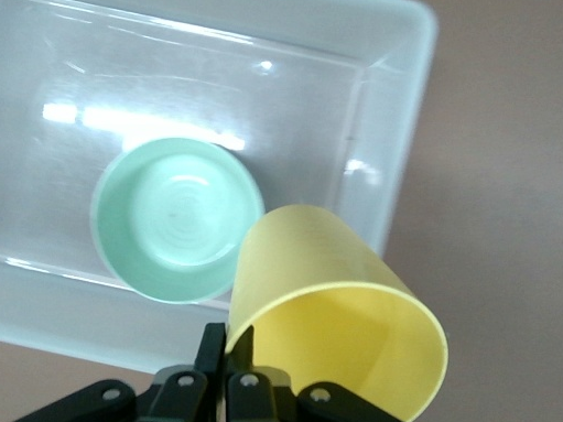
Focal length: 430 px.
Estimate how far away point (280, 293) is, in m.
0.12
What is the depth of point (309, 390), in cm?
11.2
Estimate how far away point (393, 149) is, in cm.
25.5
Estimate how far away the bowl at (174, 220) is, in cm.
33.4
